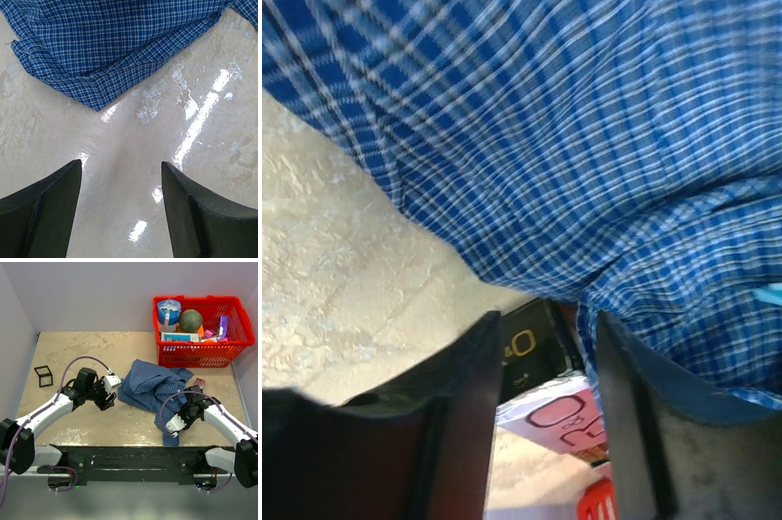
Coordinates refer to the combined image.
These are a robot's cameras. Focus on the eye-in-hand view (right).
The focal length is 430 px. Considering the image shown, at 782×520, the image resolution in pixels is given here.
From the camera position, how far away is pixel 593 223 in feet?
0.48

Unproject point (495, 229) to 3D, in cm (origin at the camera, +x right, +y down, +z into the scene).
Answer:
(-0.9, -1.0, 14.3)

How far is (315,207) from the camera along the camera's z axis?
5.22 inches

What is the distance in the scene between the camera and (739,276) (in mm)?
155

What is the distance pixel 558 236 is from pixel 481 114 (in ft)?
0.17

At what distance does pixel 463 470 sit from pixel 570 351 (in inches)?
3.68

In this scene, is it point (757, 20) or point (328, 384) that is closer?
point (757, 20)

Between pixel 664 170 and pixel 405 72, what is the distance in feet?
0.28

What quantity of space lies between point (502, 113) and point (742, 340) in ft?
0.41

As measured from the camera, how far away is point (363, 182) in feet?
0.43

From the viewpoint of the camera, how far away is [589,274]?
0.510 ft

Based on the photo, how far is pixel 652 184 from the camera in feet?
0.46

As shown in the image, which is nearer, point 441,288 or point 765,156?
point 765,156

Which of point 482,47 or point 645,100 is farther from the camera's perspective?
point 645,100

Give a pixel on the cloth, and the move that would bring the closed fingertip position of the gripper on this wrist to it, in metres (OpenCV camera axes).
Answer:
(631, 141), offset (0.024, -0.057, -0.019)

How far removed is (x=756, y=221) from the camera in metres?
0.14

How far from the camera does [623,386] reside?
0.286 feet

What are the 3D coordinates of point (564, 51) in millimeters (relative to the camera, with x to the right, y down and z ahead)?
(10, -50, 103)
